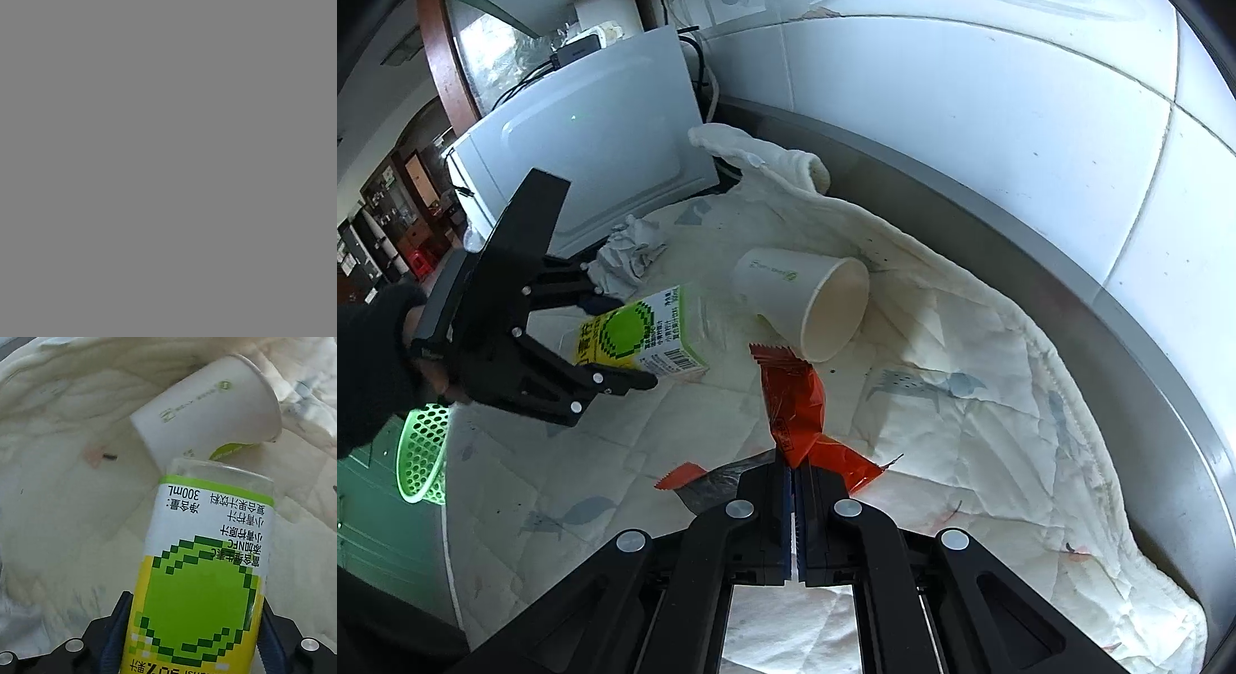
what is distance of the bottle at <202, 579> to the camera
(Unit: m) Just the number.
Answer:
0.088
Let me know the depth of the spot at pixel <63, 463>. (Unit: m) Just the number.
Answer:
0.199
What's the depth of the spot at pixel <158, 406> in this frame in m? Just the number.
Answer:
0.148
Estimate how far from the lens the spot at pixel <275, 484> is. (Unit: m) Just the number.
Answer:
0.167
distance from camera to the spot at pixel <289, 558> in m? Just the number.
Answer:
0.139
Which would the camera see as farther away: the spot at pixel <111, 363> or the spot at pixel <191, 639>?
Answer:
spot at pixel <111, 363>
does the spot at pixel <135, 663> exceed 0.052 meters in distance from the camera
Answer:
yes
